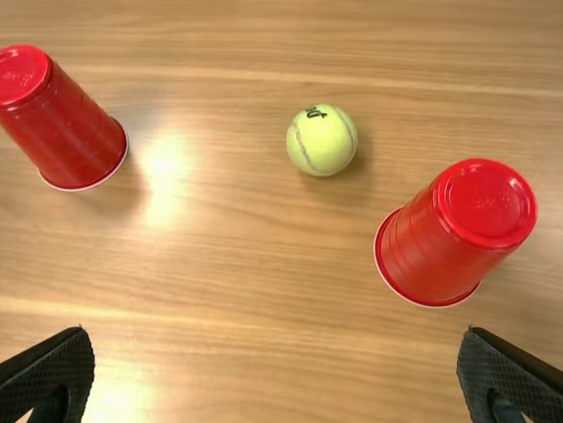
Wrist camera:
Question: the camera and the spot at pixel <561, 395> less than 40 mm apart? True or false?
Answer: false

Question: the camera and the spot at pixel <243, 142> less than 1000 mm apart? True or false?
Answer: true

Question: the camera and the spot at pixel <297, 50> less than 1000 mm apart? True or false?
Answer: true

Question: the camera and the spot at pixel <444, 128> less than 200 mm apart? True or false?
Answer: false

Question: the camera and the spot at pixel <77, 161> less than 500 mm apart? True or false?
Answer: true

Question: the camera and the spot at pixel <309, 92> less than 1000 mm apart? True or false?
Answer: true

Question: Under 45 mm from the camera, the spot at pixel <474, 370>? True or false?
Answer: false

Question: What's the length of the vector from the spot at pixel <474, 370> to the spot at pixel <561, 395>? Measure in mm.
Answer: 27

